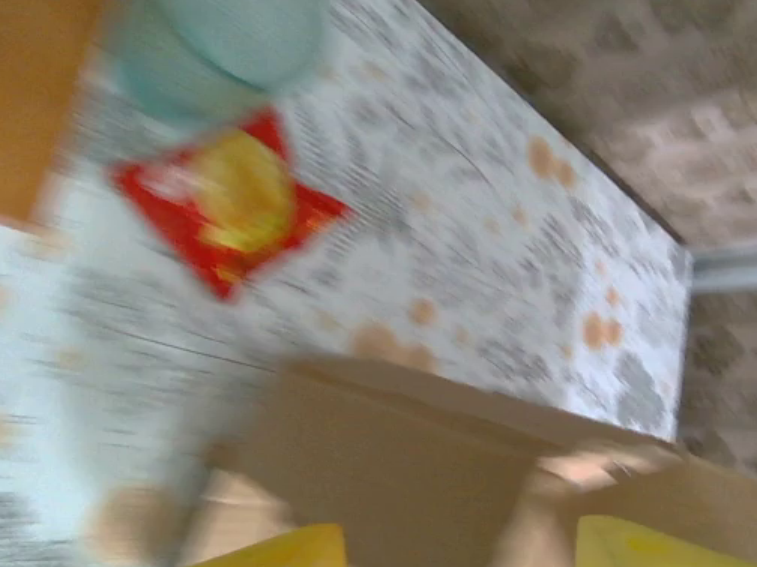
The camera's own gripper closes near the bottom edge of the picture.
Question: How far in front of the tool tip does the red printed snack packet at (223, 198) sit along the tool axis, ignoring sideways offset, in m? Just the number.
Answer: 0.24

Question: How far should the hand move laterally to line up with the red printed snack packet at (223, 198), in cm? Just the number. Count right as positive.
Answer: -12

